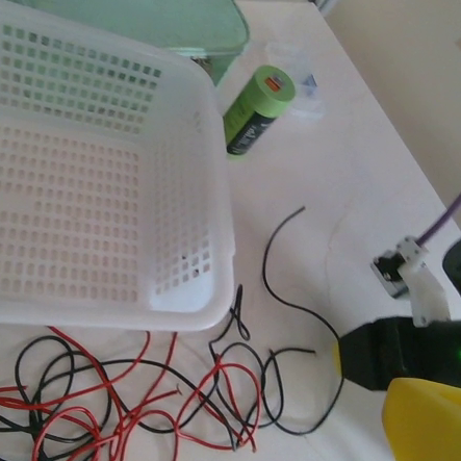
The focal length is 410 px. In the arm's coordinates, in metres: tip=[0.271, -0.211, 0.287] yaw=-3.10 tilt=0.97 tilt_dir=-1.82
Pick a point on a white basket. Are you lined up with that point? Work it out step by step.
White basket: pixel (31, 156)
Where the gripper would land if it went straight down: (48, 437)
Gap right in the image ≈ -0.048 m
Gap up in the image ≈ 0.250 m
Image right, in the arm's axes = (cos(yaw), sin(yaw)) = (cos(-3.10), sin(-3.10)) = (-0.999, -0.042)
Image up, in the arm's axes = (-sin(yaw), cos(yaw)) = (0.042, -0.999)
Move = gap right × image right + gap up × image up = -0.048 × (-0.999, -0.042) + 0.250 × (0.042, -0.999) = (0.058, -0.248) m
Target = tip + move = (0.271, -0.211) + (0.058, -0.248) = (0.329, -0.459) m
Distance to move = √(0.058² + (-0.248)²) = 0.255 m
Lined up (within 0.02 m)? 0.255 ≥ 0.02, so no
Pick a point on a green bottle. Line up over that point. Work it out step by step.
Green bottle: pixel (265, 98)
Where the gripper would land if it went straight down: (48, 437)
Gap right in the image ≈ 0.166 m
Gap up in the image ≈ 0.312 m
Image right, in the arm's axes = (cos(yaw), sin(yaw)) = (cos(-3.10), sin(-3.10)) = (-0.999, -0.042)
Image up, in the arm's axes = (-sin(yaw), cos(yaw)) = (0.042, -0.999)
Move = gap right × image right + gap up × image up = 0.166 × (-0.999, -0.042) + 0.312 × (0.042, -0.999) = (-0.153, -0.319) m
Target = tip + move = (0.271, -0.211) + (-0.153, -0.319) = (0.118, -0.530) m
Distance to move = √((-0.153)² + (-0.319)²) = 0.354 m
Lined up before the move (within 0.02 m)? 0.354 ≥ 0.02, so no
